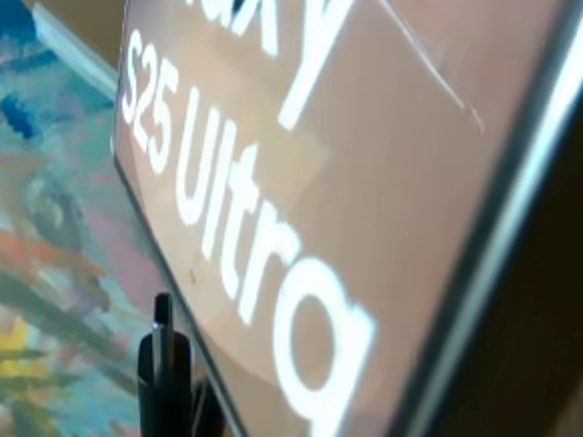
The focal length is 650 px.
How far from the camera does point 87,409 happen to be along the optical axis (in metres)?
1.264

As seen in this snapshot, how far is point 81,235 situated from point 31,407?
1.754 feet

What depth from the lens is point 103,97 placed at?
2.757ft

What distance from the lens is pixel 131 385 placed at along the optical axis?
119.7 centimetres

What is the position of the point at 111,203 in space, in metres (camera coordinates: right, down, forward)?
(-0.268, -0.024, 0.941)

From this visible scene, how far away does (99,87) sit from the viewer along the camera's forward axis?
83.0 centimetres

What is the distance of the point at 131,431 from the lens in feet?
4.210

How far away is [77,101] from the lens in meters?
0.845

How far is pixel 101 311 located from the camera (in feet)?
3.562

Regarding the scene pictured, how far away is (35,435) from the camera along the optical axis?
1.350 m

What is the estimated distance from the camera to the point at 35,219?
0.975 metres

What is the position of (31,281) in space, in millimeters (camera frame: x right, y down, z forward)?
(-450, 107, 1062)

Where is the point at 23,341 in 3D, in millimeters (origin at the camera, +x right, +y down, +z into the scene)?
(-512, 235, 1164)
